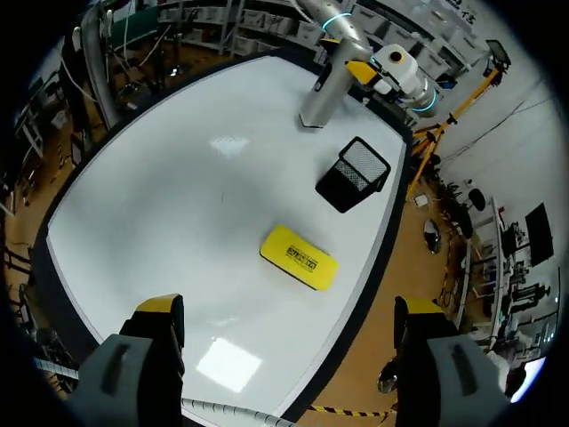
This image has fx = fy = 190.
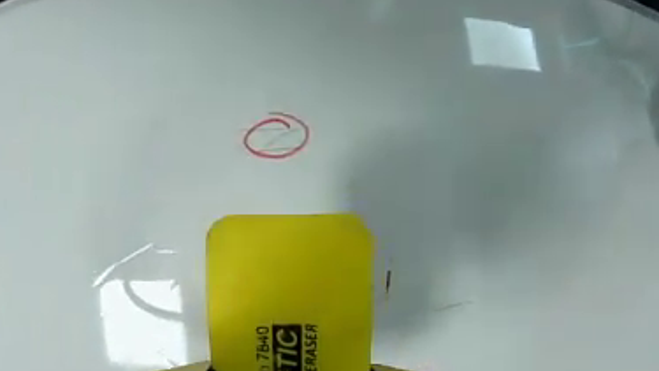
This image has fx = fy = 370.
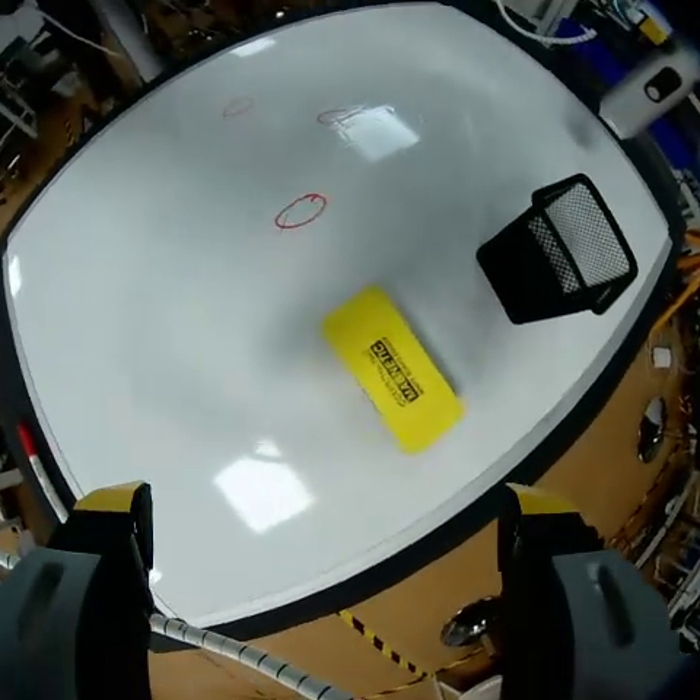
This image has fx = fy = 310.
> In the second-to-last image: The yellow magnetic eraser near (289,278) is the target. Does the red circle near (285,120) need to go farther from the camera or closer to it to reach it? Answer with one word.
closer
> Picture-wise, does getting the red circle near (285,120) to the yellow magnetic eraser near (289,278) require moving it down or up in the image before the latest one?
down
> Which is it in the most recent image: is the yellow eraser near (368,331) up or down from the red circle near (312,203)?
down
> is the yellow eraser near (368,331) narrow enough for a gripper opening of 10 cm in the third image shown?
Yes
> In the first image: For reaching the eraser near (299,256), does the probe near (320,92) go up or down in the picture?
down
